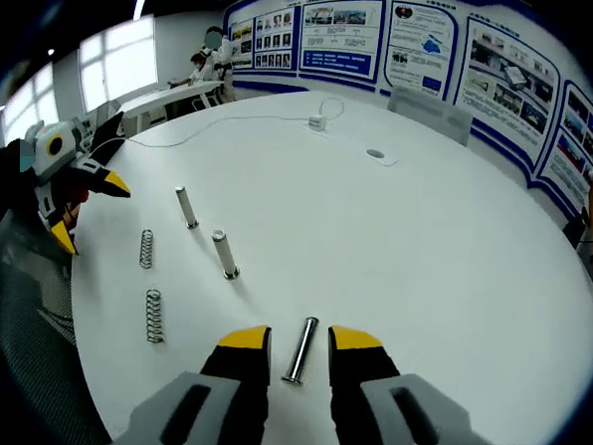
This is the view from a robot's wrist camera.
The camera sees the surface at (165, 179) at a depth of 13 in.
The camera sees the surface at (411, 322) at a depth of 6 in.
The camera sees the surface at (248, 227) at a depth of 10 in.
